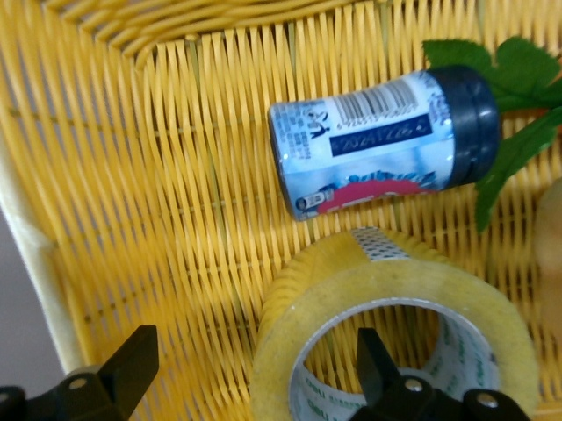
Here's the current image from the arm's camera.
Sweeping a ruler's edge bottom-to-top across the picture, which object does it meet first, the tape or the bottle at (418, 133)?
the tape
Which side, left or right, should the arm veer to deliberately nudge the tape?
right
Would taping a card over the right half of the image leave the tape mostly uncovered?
no
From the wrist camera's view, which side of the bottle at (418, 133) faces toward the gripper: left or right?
left
